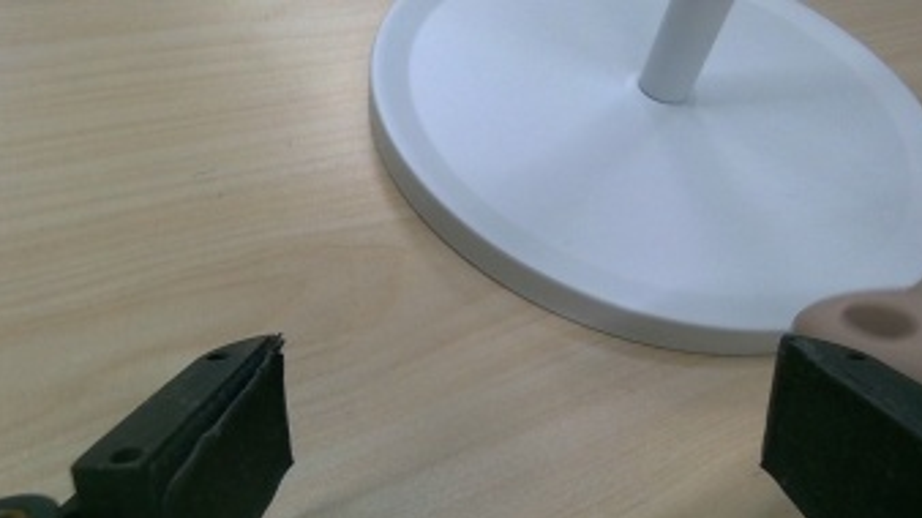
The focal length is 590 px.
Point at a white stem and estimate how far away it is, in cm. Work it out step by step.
Position in the image: (688, 61)
Endpoints: (659, 34), (706, 56)
Size in the image = sqrt((706 - 659)^2 + (56 - 34)^2) = 52 px
Real size ≈ 1.7 cm
Distance from the camera = focal length * real size / size in the image = 590 * 1.7 / 52 = 19.3 cm
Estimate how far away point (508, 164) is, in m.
0.183
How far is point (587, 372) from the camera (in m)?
0.159
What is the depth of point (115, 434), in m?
0.067
